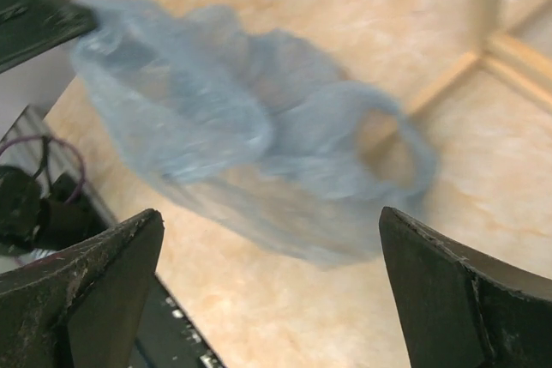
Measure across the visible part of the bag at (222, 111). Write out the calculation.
Actual size ≈ 29.1 cm
Edges: (79, 38), (422, 214)
Apparent size = √((422 − 79)² + (214 − 38)²) = 386 px
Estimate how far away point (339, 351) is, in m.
0.31
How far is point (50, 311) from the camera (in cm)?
7.5
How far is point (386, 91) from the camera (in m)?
0.37
